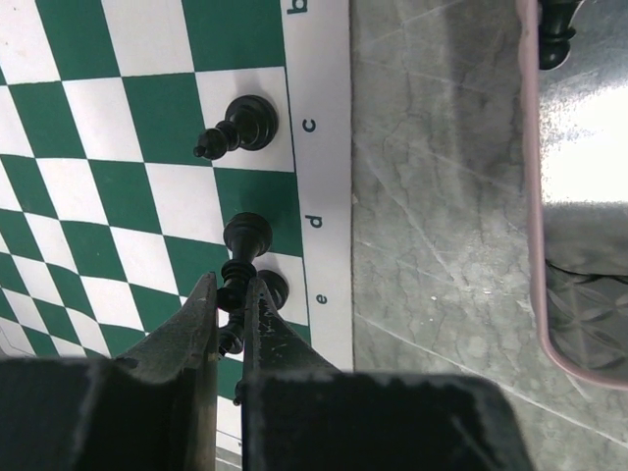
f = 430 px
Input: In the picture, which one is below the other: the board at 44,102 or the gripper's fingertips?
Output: The gripper's fingertips
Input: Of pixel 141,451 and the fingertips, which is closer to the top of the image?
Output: The fingertips
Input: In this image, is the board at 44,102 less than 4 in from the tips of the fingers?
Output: No
